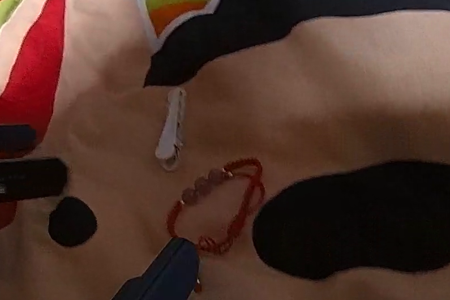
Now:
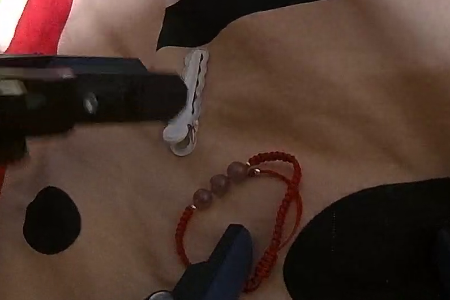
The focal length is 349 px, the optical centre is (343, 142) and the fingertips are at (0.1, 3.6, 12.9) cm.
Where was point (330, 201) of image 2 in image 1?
[286, 187]
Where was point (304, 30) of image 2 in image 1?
[260, 67]
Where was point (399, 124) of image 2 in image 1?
[337, 130]
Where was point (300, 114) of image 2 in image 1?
[262, 129]
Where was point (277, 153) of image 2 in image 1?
[245, 160]
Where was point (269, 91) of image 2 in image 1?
[236, 115]
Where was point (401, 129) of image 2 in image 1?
[338, 133]
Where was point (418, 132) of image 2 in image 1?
[351, 134]
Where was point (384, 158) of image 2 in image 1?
[327, 155]
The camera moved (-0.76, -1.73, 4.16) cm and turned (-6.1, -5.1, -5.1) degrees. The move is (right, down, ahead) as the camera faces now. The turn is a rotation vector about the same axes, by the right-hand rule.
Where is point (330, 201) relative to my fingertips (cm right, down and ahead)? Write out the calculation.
Match in image 1: (286, 187)
Lens distortion: small
Corrected for the turn = (286, 187) rotated by (6.1, 5.1, 5.1) degrees = (316, 146)
Shift in y = 146 - 201 = -55 px
Pixels from centre = 146 - 142 = 4 px
Depth = (focal length * move down - pixels from centre * move ahead) / shift = (349 * (-1.73) - 4 * 4.16) / (-55) = (-603.77 - 16.64) / (-55) = -620.41 / (-55) = 11.3 cm
Right of the camera = (x - centre x) * depth / focal length = (330 - 343) * 11.3 / 349 = -0.4 cm
Down from the camera = (y - centre y) * depth / focal length = (201 - 142) * 11.3 / 349 = 1.9 cm
From the fingertips = (right, down, depth) - fingertips = (-0.4, 1.9, 11.3) - (0.1, 3.6, 12.9) = (-0.5, -1.7, -1.6) cm
Would the fingertips close on that exact spot? no
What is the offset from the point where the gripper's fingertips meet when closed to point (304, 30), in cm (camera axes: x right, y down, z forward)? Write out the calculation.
Match in image 1: (260, 67)
Lens distortion: small
Corrected for the turn = (260, 67) rotated by (6.1, 5.1, 5.1) degrees = (299, 23)
Shift in y = 23 - 30 = -7 px, too small to triangulate
Depth by eye: about 14.2 cm
Right of the camera = (x - centre x) * depth / focal length = (304 - 343) * 14.2 / 349 = -1.6 cm
Down from the camera = (y - centre y) * depth / focal length = (30 - 142) * 14.2 / 349 = -4.6 cm
From the fingertips = (right, down, depth) - fingertips = (-1.6, -4.6, 14.2) - (0.1, 3.6, 12.9) = (-1.7, -8.2, 1.3) cm
Would the fingertips close on that exact spot? no
